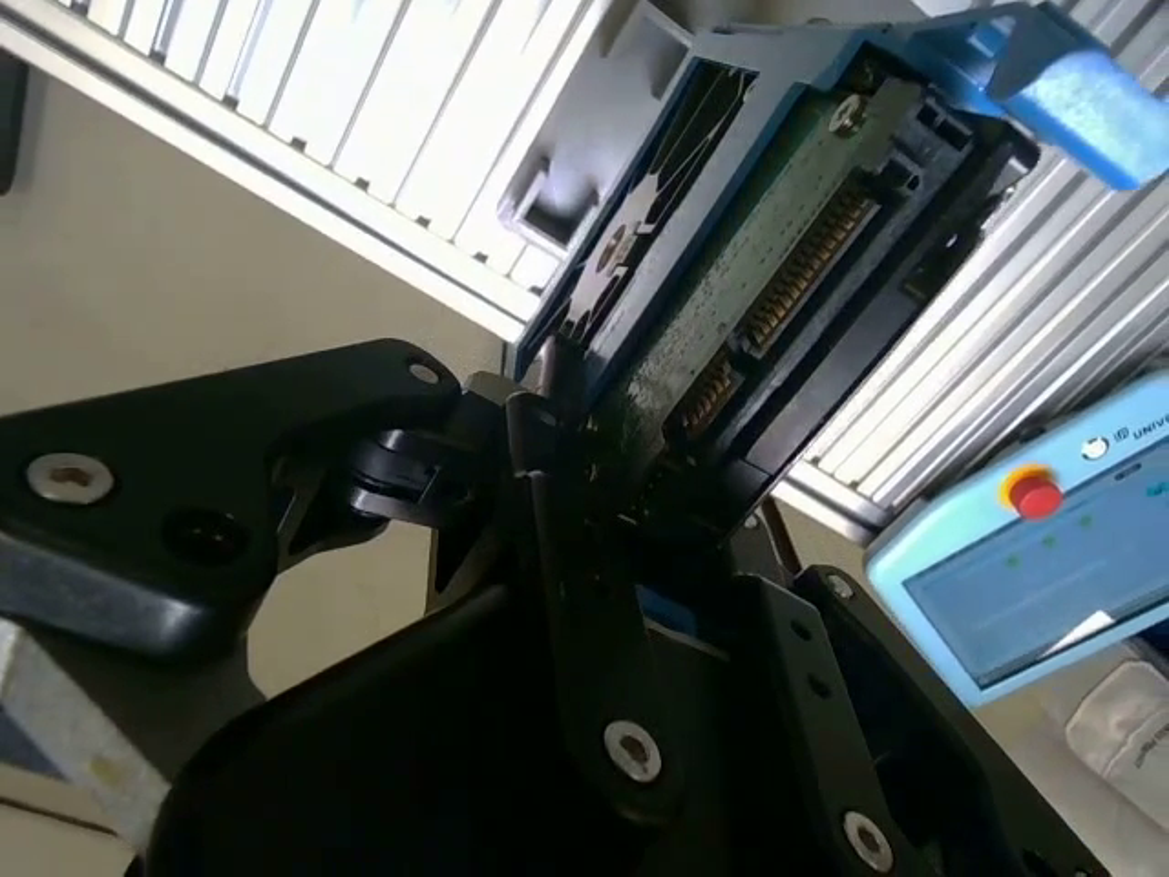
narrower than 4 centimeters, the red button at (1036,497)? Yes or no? Yes.
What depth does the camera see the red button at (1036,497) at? 47.6 centimeters.
